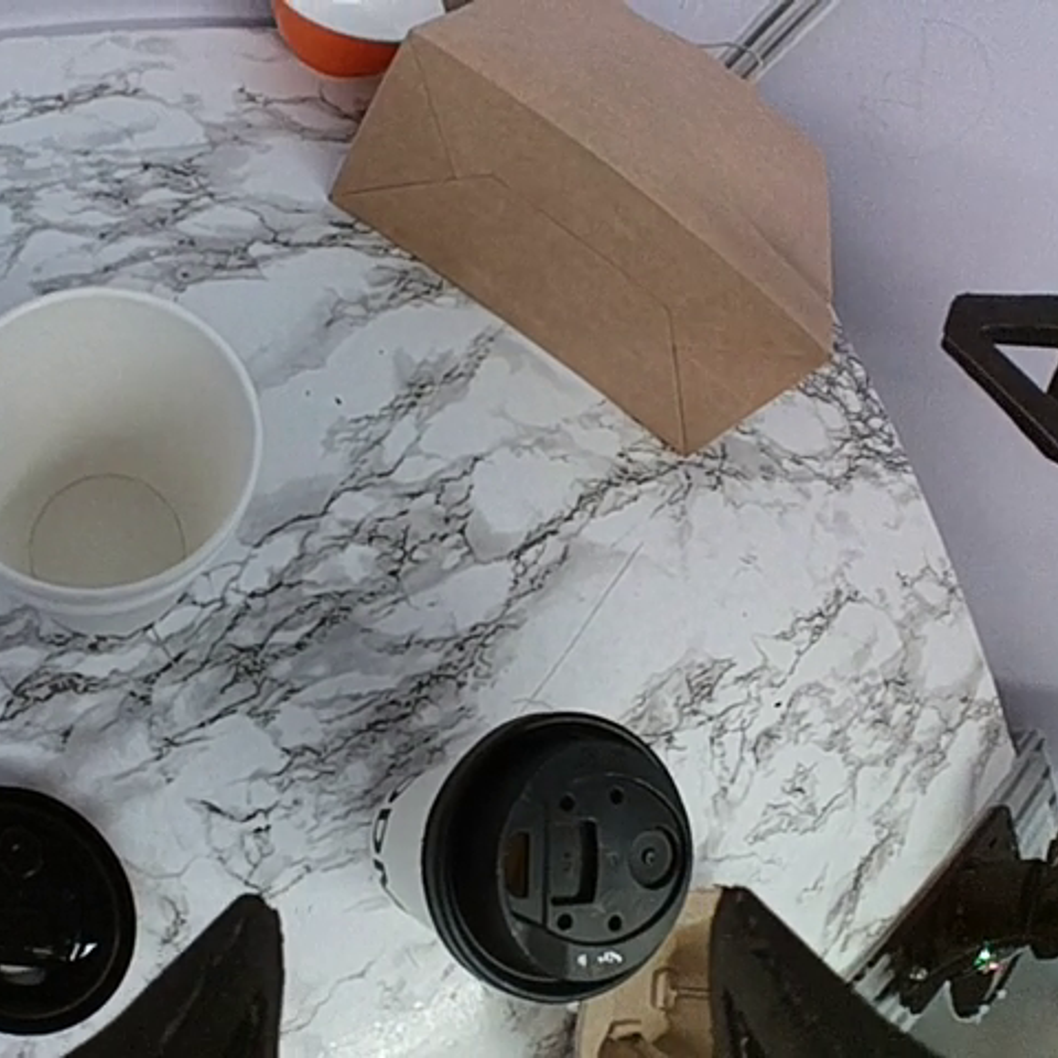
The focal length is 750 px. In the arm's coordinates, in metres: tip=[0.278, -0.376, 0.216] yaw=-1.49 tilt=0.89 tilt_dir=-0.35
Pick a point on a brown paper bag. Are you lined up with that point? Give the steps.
Brown paper bag: pixel (554, 153)
Where the gripper would land if it went straight down: (256, 846)
Error right in the image ≈ 0.087 m
Error up in the image ≈ 0.295 m
Image right, in the arm's axes = (cos(yaw), sin(yaw)) = (cos(-1.49), sin(-1.49)) = (0.081, -0.997)
Image up, in the arm's axes = (-sin(yaw), cos(yaw)) = (0.997, 0.081)
Move = error right × image right + error up × image up = 0.087 × (0.081, -0.997) + 0.295 × (0.997, 0.081) = (0.301, -0.063) m
New position = tip + move = (0.278, -0.376) + (0.301, -0.063) = (0.579, -0.439) m
Distance to move = √(0.301² + (-0.063)²) = 0.308 m
Lined up (within 0.02 m)? 0.308 ≥ 0.02, so no
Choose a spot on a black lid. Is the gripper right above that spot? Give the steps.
Black lid: pixel (16, 913)
Where the gripper would land if it went straight down: (256, 846)
Error right in the image ≈ -0.093 m
Error up in the image ≈ -0.033 m
Image right, in the arm's axes = (cos(yaw), sin(yaw)) = (cos(-1.49), sin(-1.49)) = (0.081, -0.997)
Image up, in the arm's axes = (-sin(yaw), cos(yaw)) = (0.997, 0.081)
Move = error right × image right + error up × image up = -0.093 × (0.081, -0.997) + (-0.033) × (0.997, 0.081) = (-0.040, 0.090) m
New position = tip + move = (0.278, -0.376) + (-0.040, 0.090) = (0.238, -0.286) m
Distance to move = √((-0.040)² + 0.090²) = 0.098 m
Lined up (within 0.02 m)? 0.098 ≥ 0.02, so no
